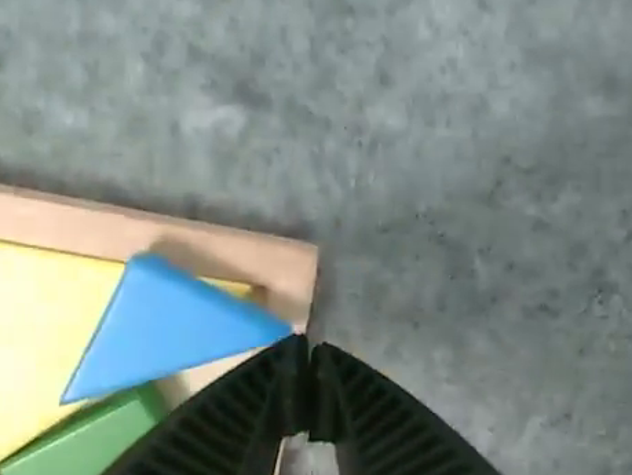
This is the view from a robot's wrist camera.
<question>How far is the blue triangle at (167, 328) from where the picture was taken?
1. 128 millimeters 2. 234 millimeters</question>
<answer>1</answer>
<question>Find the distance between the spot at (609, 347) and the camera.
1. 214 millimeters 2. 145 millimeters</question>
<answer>2</answer>
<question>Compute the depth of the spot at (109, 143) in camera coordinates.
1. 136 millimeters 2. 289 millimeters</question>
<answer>1</answer>
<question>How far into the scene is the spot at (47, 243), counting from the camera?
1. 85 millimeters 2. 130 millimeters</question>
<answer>2</answer>
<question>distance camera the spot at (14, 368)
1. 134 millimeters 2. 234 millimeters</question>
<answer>1</answer>
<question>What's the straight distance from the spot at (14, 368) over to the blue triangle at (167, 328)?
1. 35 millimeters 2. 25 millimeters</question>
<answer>1</answer>
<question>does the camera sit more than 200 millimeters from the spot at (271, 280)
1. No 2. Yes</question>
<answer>1</answer>
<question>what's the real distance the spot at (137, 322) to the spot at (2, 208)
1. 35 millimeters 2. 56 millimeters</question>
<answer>1</answer>
